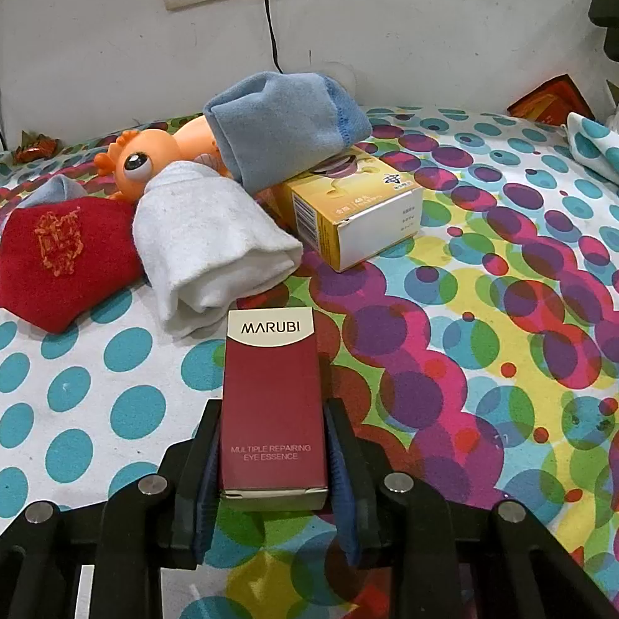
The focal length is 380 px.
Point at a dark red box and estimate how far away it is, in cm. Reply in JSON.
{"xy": [274, 460], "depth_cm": 9.4}
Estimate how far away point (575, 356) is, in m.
0.12
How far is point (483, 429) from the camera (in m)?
0.12
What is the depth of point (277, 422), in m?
0.10
